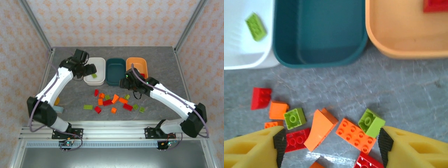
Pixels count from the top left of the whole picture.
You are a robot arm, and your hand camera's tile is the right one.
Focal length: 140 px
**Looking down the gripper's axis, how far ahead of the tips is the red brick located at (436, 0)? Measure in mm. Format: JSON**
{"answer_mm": 171}

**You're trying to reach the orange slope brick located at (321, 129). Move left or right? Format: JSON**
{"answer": "left"}

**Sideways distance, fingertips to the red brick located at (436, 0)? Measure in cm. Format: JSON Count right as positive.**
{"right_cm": 15.4}

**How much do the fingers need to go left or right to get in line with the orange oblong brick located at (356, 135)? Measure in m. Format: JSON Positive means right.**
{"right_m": 0.041}

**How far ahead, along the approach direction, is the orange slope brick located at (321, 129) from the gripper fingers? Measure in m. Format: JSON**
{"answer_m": 0.110}

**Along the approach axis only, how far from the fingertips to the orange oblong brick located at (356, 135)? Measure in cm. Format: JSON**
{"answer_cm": 10.7}

